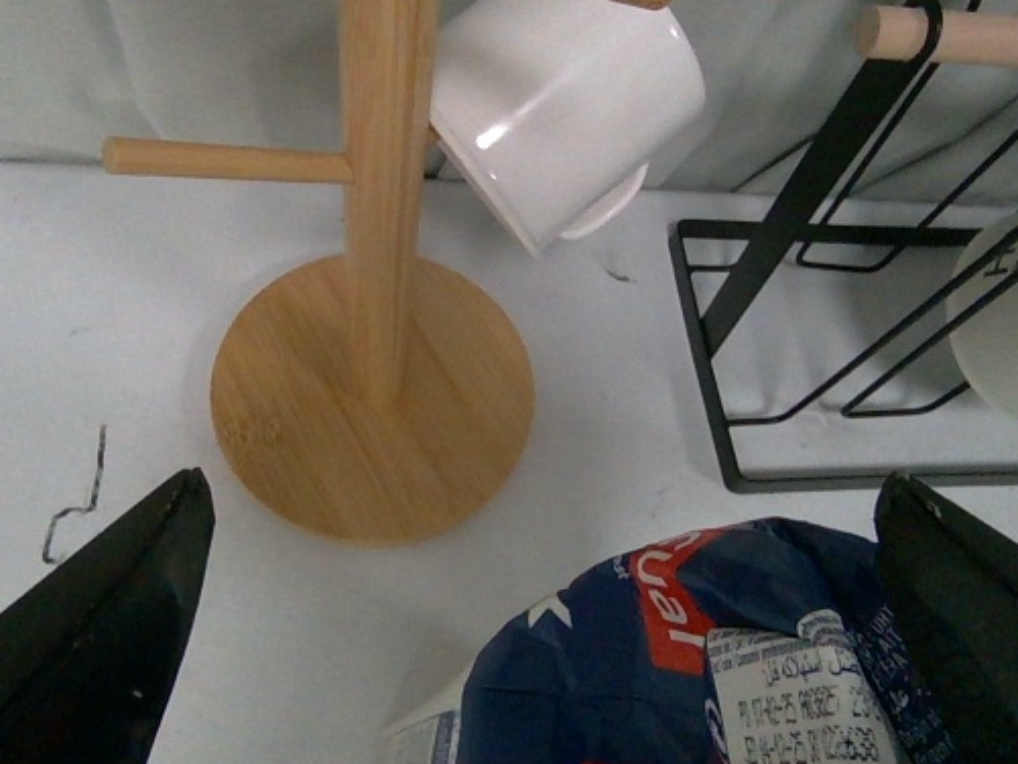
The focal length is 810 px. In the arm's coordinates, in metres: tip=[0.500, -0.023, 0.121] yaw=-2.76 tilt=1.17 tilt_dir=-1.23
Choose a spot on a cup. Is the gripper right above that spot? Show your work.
Cup: pixel (561, 88)
Where the gripper would land: (405, 744)
Error right in the image ≈ 0.022 m
Error up in the image ≈ 0.128 m
Image right, in the arm's axes = (cos(yaw), sin(yaw)) = (cos(-2.76), sin(-2.76)) = (-0.928, -0.372)
Image up, in the arm's axes = (-sin(yaw), cos(yaw)) = (0.372, -0.928)
Move = error right × image right + error up × image up = 0.022 × (-0.928, -0.372) + 0.128 × (0.372, -0.928) = (0.027, -0.127) m
New position = tip + move = (0.500, -0.023) + (0.027, -0.127) = (0.527, -0.150) m
Distance to move = √(0.027² + (-0.127)²) = 0.130 m
Lined up (within 0.02 m)? 0.130 ≥ 0.02, so no
